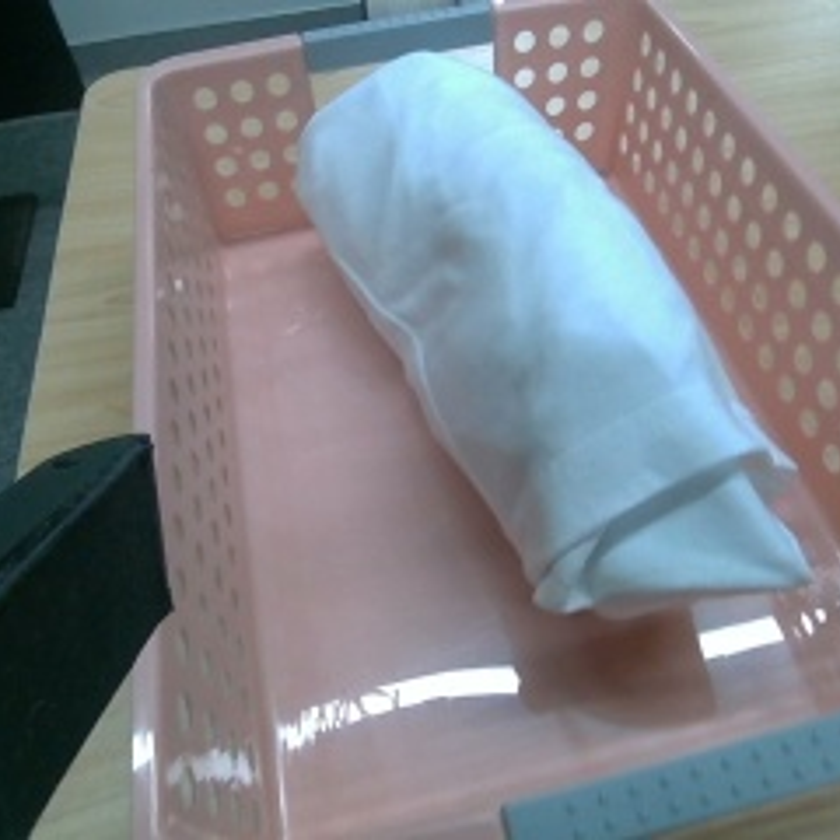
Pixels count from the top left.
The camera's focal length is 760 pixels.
> From this photo, how wide is the white cloth? (Unit: inches) Format: JSON
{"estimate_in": 3.5}
> Measure the white cloth seen at (509, 278) to the pink basket seen at (372, 701), straight line. (Unit: inches) Format: JSON
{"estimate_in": 5.2}
